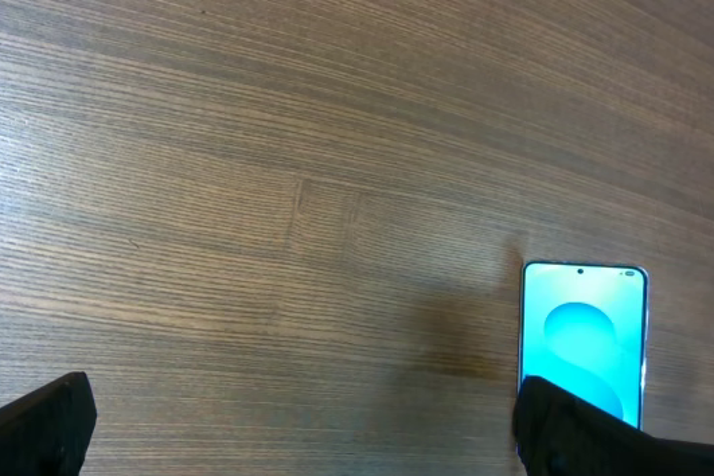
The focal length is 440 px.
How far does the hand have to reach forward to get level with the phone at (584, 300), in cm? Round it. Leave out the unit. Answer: 18
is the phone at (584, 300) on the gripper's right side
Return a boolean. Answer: true
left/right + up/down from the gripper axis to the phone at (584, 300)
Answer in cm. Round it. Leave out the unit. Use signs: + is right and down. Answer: (19, 10)
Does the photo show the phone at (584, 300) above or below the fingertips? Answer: above
